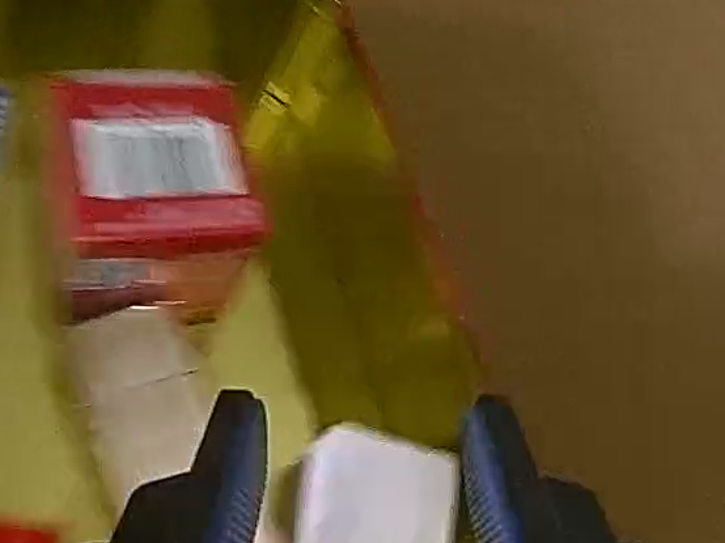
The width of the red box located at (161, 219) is 4.2 centimetres.
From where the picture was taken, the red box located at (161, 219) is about 15.4 centimetres away.
